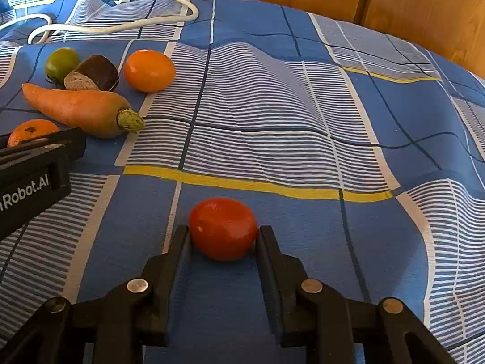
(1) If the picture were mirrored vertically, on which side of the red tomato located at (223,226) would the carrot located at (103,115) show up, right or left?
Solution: left
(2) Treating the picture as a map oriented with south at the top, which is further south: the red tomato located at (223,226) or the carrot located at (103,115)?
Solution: the carrot
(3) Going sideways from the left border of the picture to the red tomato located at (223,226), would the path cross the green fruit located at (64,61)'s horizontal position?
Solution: yes
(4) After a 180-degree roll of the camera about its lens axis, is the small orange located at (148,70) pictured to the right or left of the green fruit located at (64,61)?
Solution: left
